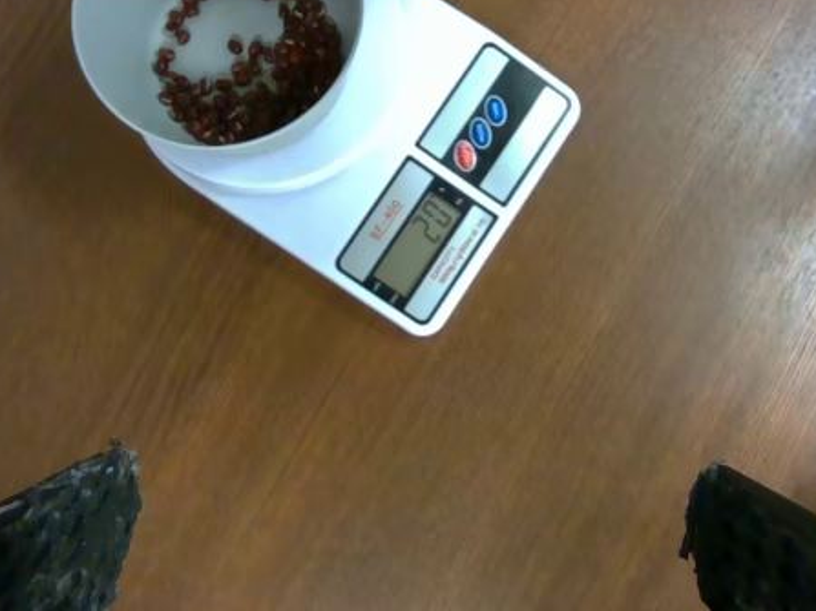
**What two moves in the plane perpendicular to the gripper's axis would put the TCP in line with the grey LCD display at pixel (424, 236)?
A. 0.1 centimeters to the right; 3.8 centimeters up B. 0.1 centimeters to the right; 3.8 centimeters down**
B. 0.1 centimeters to the right; 3.8 centimeters down

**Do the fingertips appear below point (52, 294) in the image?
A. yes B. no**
A. yes

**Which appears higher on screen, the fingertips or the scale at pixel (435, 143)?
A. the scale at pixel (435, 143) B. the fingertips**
A. the scale at pixel (435, 143)

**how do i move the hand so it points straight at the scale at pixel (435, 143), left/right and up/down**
0.7 centimeters to the right; 0.4 centimeters up

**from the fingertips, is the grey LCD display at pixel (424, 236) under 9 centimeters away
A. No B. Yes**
A. No

